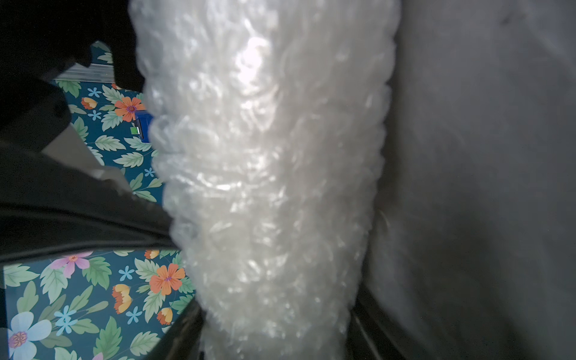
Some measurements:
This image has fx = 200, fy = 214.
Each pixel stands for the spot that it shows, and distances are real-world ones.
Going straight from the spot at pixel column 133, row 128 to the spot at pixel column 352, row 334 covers 73 centimetres.
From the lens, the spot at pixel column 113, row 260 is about 51 centimetres away.
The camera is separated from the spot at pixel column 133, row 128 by 61 centimetres.
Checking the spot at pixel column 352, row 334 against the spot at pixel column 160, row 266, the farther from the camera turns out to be the spot at pixel column 160, row 266.
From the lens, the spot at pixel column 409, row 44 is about 6 centimetres away.
